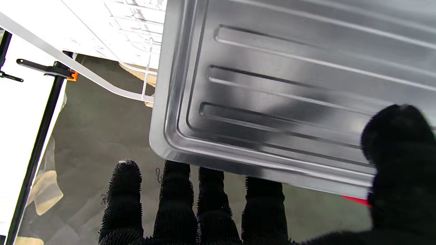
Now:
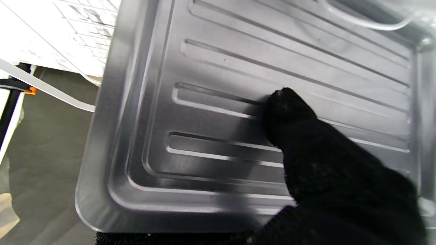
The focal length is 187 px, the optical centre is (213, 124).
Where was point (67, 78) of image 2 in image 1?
[104, 66]
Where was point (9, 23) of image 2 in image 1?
[53, 10]
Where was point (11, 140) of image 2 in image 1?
[56, 123]
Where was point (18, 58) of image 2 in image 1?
[62, 46]
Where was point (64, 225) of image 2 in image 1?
[100, 203]
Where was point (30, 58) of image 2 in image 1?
[72, 45]
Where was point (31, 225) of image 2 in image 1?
[72, 200]
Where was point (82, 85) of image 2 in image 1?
[118, 73]
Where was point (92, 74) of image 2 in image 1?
[129, 61]
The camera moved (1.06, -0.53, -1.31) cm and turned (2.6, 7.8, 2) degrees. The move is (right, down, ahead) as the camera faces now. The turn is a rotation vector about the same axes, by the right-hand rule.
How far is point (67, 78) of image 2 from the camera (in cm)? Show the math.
Match in image 1: (104, 66)
Lens distortion: small
Without the rotation = (104, 66) rotated by (-2.6, -7.8, -2) degrees = (66, 75)
Parallax in y = 75 - 78 = -3 px, too small to triangulate
Estimated depth ~ 45.8 cm
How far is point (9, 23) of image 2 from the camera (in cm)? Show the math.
Match in image 1: (53, 10)
Lens distortion: too large to triangulate
Estimated depth ~ 25.8 cm
